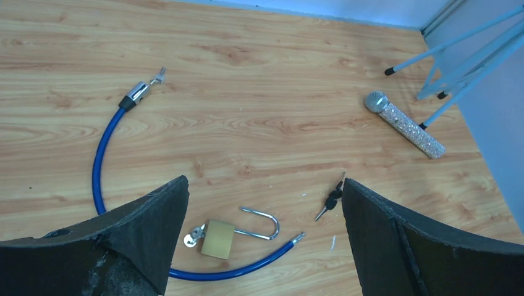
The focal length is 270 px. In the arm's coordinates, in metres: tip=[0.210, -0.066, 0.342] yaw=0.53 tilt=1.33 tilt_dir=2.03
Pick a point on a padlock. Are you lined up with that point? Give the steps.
Padlock: at (217, 234)
Spot straight below the gripper: (207, 240)
Gap right in the image ≈ 0.015 m
Gap up in the image ≈ 0.010 m
Image right, in the arm's axes = (cos(yaw), sin(yaw)) = (cos(0.53), sin(0.53)) = (0.863, 0.506)
Image up, in the arm's axes = (-sin(yaw), cos(yaw)) = (-0.506, 0.863)
Move = gap right × image right + gap up × image up = 0.015 × (0.863, 0.506) + 0.010 × (-0.506, 0.863) = (0.008, 0.016) m
New position = tip + move = (0.210, -0.066) + (0.008, 0.016) = (0.218, -0.050) m
Distance to move = √(0.008² + 0.016²) = 0.018 m
Lined up (within 0.02 m)? 0.018 < 0.02, so yes
